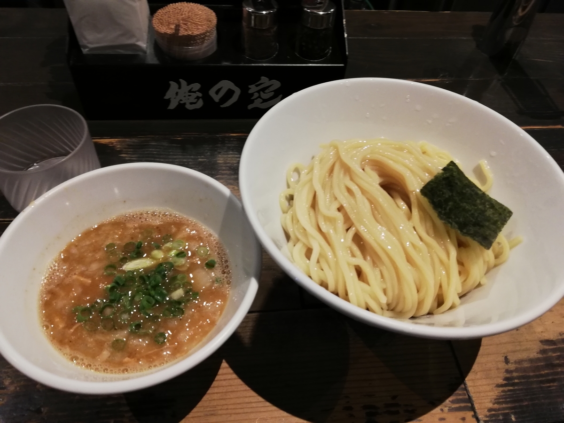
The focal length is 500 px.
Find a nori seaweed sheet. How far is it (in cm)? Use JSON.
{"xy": [466, 205], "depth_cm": 32.0}
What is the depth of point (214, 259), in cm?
36.1
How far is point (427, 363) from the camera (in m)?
0.355
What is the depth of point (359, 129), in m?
0.389
